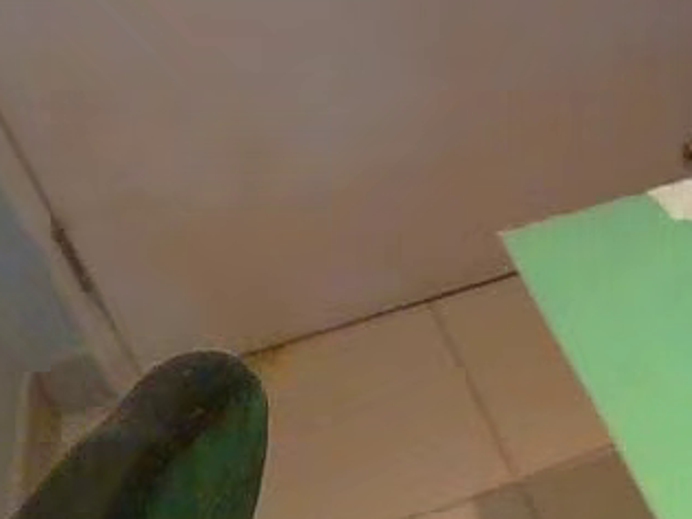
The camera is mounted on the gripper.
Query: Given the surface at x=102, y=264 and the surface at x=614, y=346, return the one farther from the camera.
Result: surface at x=102, y=264
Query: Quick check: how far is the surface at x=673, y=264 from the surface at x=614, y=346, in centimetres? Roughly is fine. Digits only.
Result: 7
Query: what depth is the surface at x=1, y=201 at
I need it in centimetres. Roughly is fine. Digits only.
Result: 109
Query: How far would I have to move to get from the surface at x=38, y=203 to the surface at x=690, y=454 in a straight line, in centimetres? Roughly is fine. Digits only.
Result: 89
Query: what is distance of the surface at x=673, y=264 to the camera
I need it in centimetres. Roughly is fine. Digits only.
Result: 47
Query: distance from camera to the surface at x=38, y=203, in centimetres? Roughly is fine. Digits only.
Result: 109
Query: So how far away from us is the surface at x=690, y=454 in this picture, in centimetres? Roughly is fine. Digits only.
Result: 36
